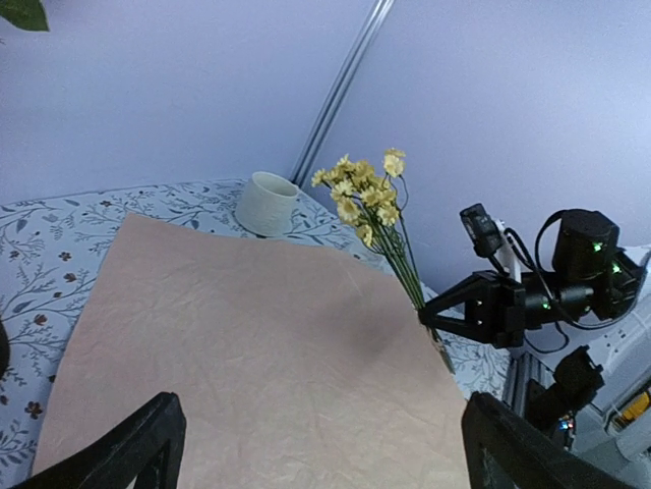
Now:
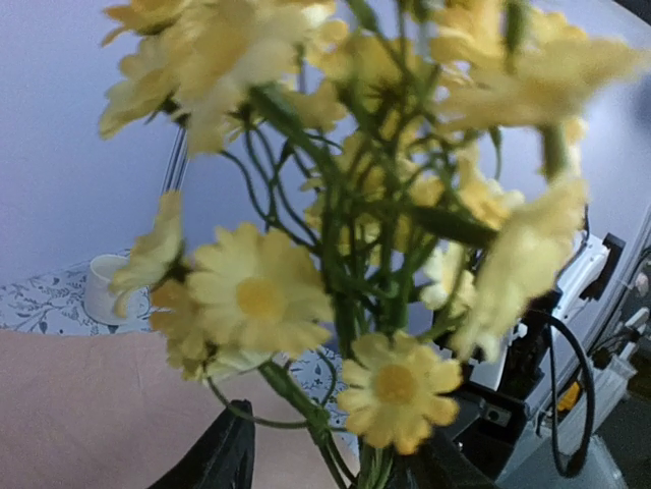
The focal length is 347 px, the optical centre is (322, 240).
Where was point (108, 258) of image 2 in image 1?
[266, 175]
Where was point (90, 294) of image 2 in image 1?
[246, 204]
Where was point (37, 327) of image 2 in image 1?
[189, 223]
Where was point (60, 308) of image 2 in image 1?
[211, 212]
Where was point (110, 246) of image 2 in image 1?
[257, 170]
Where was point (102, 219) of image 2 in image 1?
[256, 143]
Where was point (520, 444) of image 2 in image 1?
[590, 433]
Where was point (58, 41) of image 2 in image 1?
out of view
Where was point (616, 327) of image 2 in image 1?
out of view
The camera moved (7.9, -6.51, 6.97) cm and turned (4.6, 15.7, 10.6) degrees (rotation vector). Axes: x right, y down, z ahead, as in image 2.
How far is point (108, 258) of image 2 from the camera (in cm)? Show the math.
Match in image 1: (266, 175)
Lens distortion: too large to triangulate
Estimated depth ≈ 51.5 cm
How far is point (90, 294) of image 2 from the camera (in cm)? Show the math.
Match in image 1: (246, 204)
Lens distortion: too large to triangulate
Estimated depth ≈ 46.5 cm
